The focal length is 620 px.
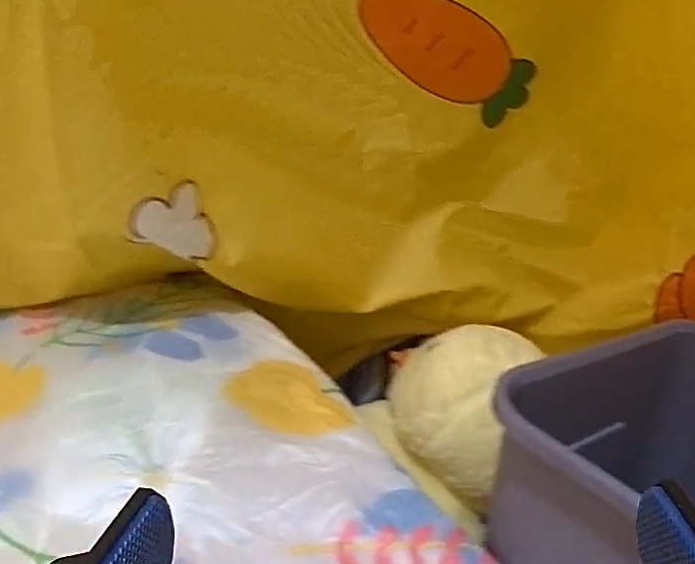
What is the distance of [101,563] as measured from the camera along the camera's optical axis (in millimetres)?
85

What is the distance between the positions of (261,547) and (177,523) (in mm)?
43

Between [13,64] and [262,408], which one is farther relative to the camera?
[262,408]

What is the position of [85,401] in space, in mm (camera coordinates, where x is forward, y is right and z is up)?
(326, -154, -66)

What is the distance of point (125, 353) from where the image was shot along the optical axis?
0.36 metres

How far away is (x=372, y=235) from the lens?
19.68 inches

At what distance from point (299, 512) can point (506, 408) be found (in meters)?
0.11

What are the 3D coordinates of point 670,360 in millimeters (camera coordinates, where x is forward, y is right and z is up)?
(358, 212, -49)

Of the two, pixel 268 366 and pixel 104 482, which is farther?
pixel 268 366

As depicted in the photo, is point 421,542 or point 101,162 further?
point 101,162

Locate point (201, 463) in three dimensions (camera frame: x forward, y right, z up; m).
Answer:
(0.297, -0.076, -0.092)

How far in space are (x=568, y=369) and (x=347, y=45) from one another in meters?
0.29

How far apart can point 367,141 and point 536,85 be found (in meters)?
0.16

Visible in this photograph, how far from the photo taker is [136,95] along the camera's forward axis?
1.054 feet

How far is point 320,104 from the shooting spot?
0.44 meters

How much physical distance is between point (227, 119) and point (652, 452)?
0.37 m

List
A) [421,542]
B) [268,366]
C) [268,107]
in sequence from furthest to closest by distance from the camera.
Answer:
[268,107] → [268,366] → [421,542]

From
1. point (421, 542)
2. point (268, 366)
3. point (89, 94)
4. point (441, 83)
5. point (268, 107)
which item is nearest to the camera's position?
point (421, 542)

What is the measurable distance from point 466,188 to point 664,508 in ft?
1.48

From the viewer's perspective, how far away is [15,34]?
263 mm

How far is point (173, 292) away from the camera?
44.0 cm

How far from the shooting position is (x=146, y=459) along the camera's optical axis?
29.6 cm

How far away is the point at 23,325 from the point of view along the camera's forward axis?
38.1 centimetres
